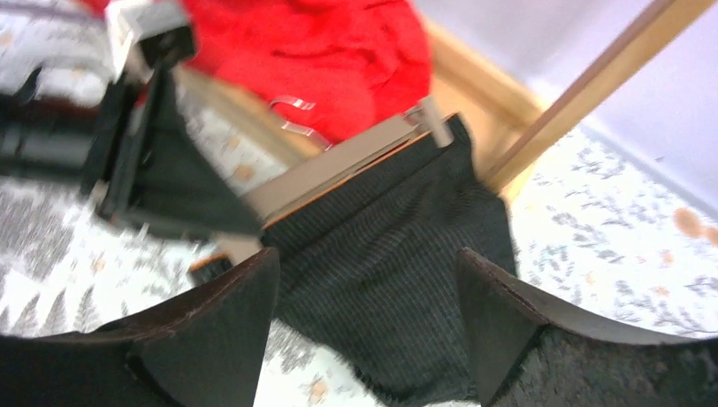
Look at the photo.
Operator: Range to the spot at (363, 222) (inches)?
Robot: 12.1
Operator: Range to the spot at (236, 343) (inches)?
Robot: 4.0
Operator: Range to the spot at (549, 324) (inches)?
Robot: 2.9
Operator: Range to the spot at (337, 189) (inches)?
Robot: 12.2
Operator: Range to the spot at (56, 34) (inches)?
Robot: 16.2
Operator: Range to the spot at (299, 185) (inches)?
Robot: 12.0
